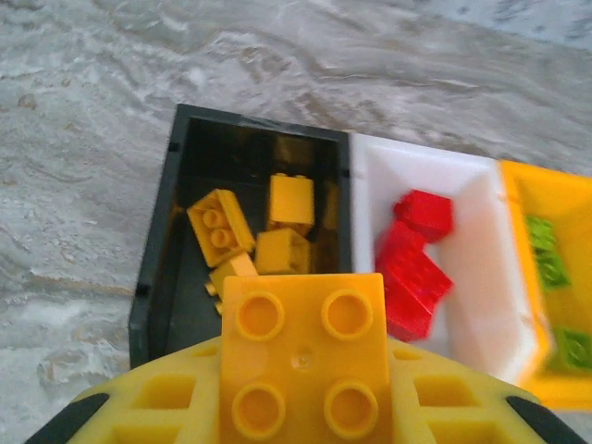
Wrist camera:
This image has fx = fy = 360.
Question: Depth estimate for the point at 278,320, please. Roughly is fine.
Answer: 0.06 m.

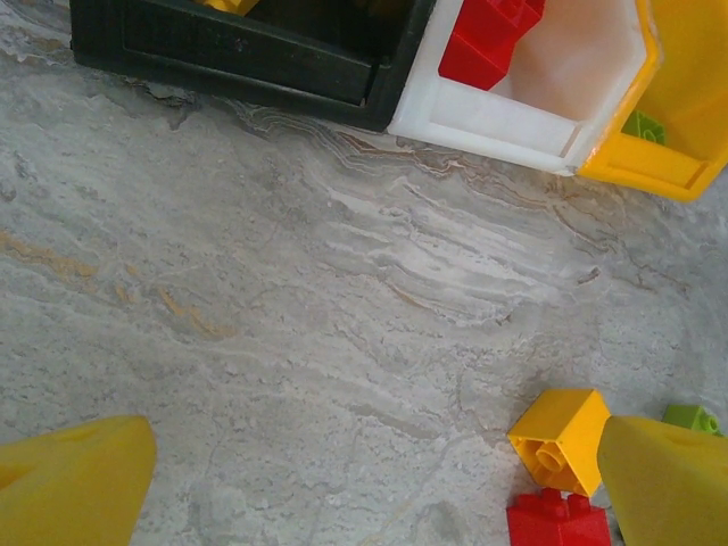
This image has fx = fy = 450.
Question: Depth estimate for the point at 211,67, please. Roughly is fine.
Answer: 0.16 m.

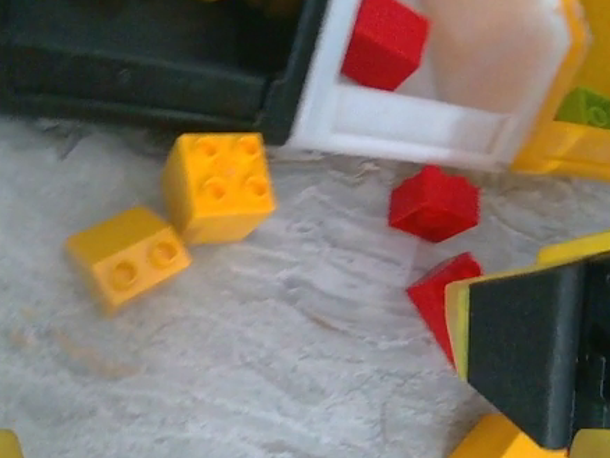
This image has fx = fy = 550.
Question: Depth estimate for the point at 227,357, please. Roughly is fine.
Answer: 0.22 m.

